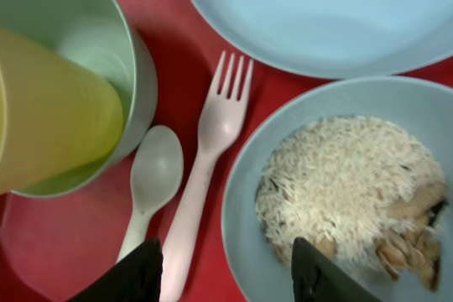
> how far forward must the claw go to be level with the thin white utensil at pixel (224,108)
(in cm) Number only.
8.0
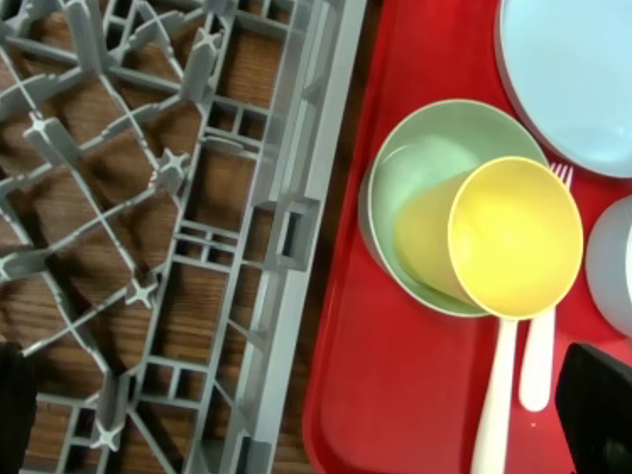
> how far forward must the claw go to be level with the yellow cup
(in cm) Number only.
20.2
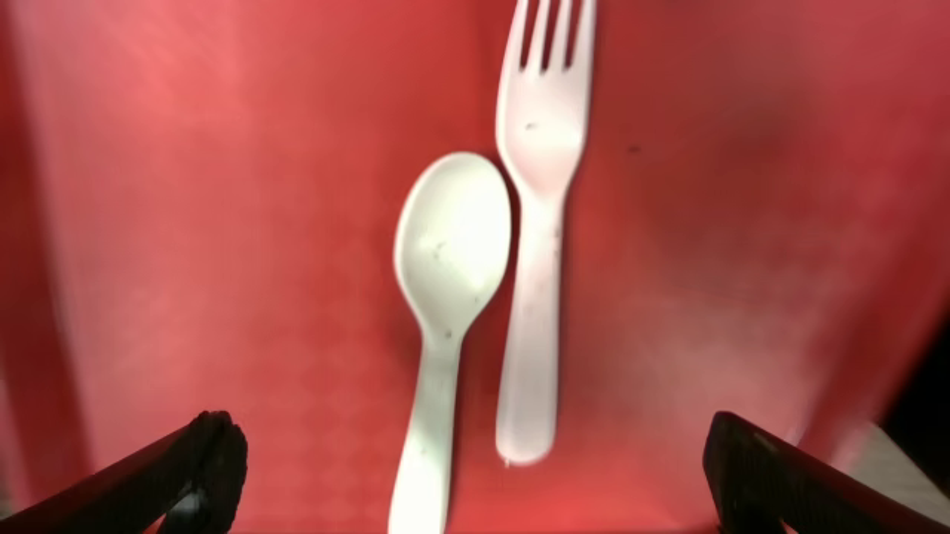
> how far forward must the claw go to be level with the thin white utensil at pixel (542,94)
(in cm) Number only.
6.9
